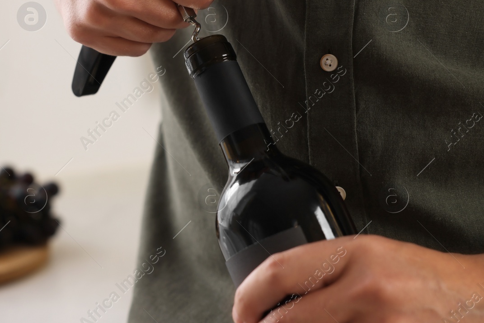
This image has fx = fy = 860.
**Question:** how far away is the dark glass wine bottle near x=259, y=171 from the corkscrew handle near x=103, y=62
Use cm.
**Answer:** The distance is about 15.3 cm.

